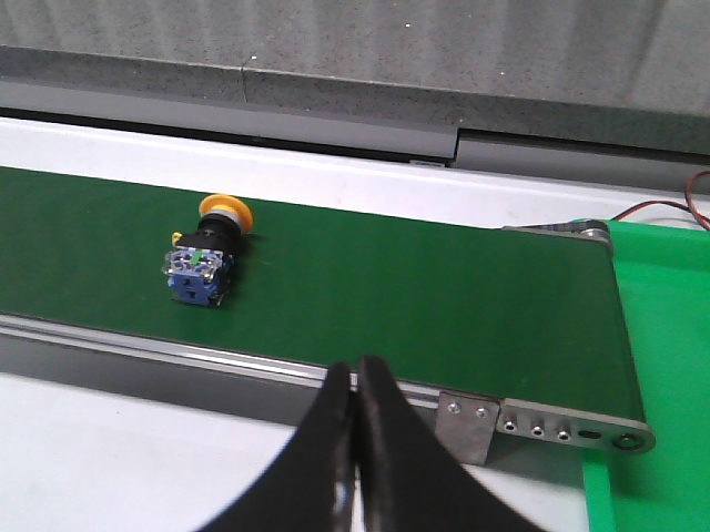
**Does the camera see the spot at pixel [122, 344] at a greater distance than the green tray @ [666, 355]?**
no

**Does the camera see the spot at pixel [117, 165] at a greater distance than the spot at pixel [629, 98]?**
yes

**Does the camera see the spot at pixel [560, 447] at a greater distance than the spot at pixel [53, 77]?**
no

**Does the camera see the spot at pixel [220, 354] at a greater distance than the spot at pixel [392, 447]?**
yes

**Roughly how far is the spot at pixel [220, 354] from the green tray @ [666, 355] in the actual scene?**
approx. 0.321 metres

